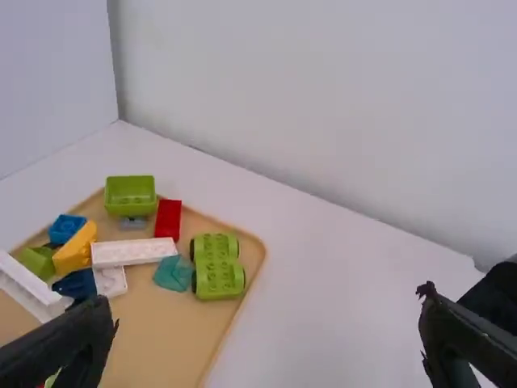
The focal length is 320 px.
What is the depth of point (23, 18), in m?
0.416
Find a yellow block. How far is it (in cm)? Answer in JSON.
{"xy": [73, 258], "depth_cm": 35.4}
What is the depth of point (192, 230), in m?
0.455
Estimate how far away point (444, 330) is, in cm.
8.2
